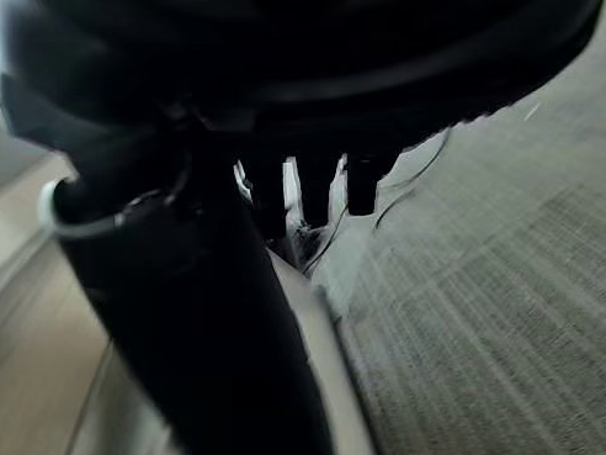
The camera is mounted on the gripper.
**From the camera's point of view, is pixel (121, 390) more than 30cm away? Format: JSON**
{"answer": false}

**What depth would a depth sensor at the camera report for pixel (15, 379)? (in centimeters) Format: JSON**
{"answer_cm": 11.8}

**What's the depth of pixel (384, 348) in this frame? (in centimeters) Format: JSON**
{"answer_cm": 69.2}

**What's the camera depth reading for pixel (42, 255)? (in centimeters) Format: JSON**
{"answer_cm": 14.7}

**Give the depth of pixel (330, 301) relative to the camera. (in centimeters) Format: JSON**
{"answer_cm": 89.3}

**the depth at pixel (577, 305)? (in centimeters) Format: JSON**
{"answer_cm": 53.5}

**Looking at this photo, what's the depth of pixel (33, 253)? (in centimeters) Format: JSON**
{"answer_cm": 13.9}

